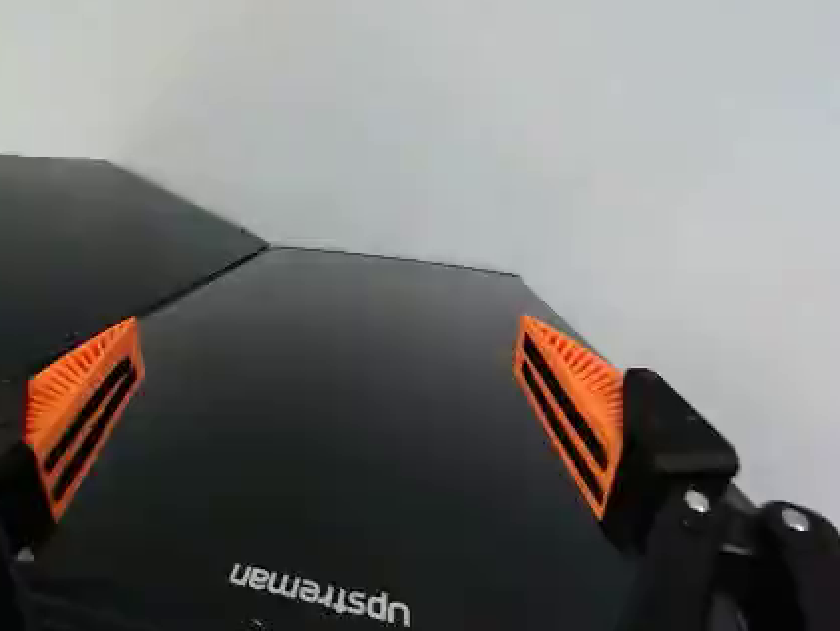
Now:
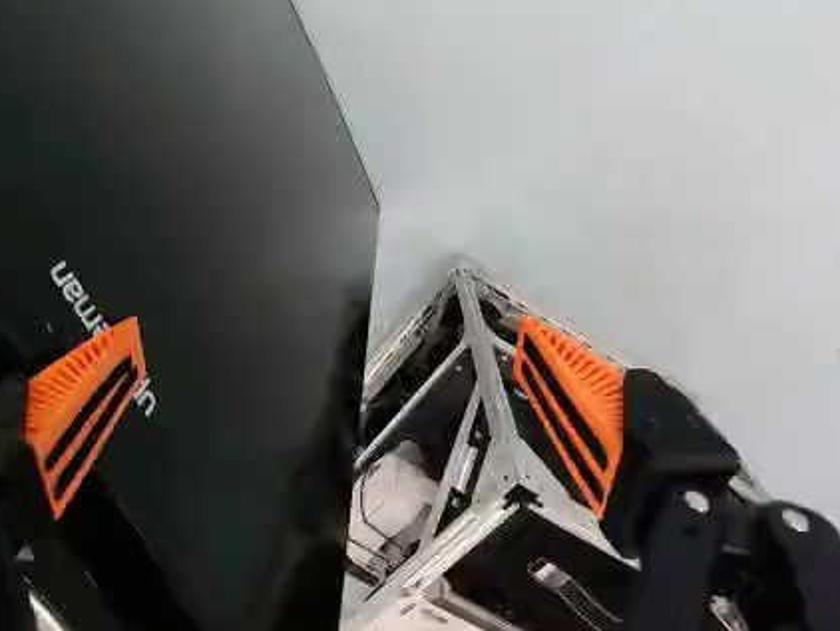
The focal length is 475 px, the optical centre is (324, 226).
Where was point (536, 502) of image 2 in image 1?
out of view
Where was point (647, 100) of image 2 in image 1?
[628, 354]
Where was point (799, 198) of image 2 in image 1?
[799, 442]
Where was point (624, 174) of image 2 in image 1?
hidden
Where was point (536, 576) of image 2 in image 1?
out of view
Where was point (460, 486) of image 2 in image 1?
out of view
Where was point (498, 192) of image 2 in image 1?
hidden
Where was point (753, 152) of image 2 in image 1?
[741, 399]
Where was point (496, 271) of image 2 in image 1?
hidden
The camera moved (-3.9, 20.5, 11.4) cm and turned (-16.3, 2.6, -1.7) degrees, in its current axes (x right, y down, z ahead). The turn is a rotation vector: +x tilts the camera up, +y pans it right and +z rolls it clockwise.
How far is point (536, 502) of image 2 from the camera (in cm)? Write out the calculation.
In image 1: out of view, so can't triangulate
Depth: about 43.0 cm
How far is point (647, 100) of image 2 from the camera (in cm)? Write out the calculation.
In image 1: (628, 354)
Lens distortion: small
Without the rotation = (628, 354) rotated by (16.3, -2.6, 1.7) degrees = (587, 222)
Parallax in y = 222 - 100 = 122 px
Pixels from centre = 222 - 226 = -4 px
Depth = (focal length * move down - pixels from centre * move ahead) / parallax = (475 * 20.5 - (-4) * 11.4) / 122 = (9737.5 - (-45.6)) / 122 = 9783.1 / 122 = 80.2 cm
